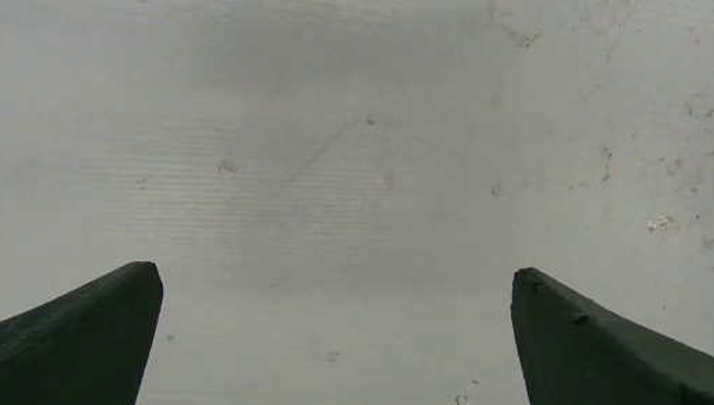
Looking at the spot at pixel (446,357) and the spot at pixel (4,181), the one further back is the spot at pixel (446,357).
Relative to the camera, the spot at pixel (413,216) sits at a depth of 12.2 inches.
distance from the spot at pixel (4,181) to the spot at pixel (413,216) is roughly 7.7 inches
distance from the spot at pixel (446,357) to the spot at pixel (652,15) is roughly 8.2 inches
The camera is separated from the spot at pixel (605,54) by 11.7 inches.
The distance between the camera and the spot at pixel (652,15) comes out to 11.6 inches.
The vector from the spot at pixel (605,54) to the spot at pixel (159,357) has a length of 10.9 inches.
